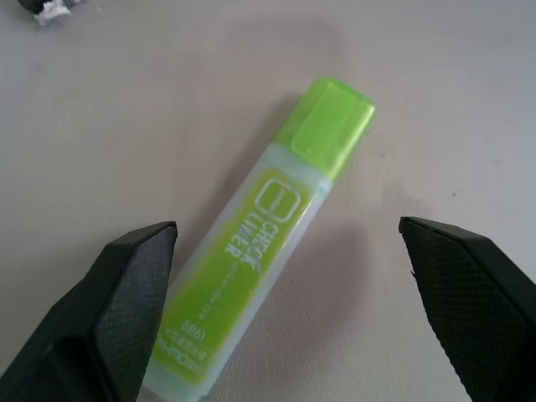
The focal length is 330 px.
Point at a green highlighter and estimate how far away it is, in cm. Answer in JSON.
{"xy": [260, 243], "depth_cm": 9.5}
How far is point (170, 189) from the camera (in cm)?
11.1
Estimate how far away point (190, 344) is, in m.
0.086
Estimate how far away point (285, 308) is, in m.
0.104
